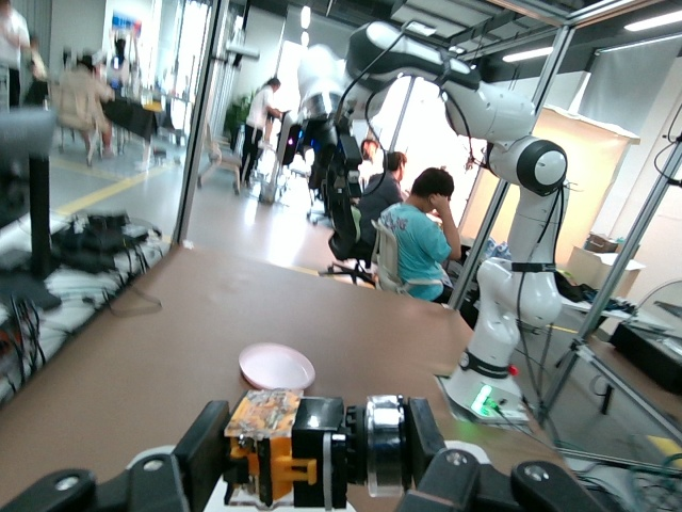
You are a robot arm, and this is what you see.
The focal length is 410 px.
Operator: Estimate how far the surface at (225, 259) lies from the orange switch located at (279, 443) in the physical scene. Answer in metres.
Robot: Looks like 1.535 m.
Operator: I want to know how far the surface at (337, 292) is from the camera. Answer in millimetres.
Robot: About 1619 mm.
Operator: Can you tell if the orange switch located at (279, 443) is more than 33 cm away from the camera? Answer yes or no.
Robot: no
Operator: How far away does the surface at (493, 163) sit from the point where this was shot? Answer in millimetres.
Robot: 901 mm, roughly.
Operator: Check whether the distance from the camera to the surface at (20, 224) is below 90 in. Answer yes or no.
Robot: yes
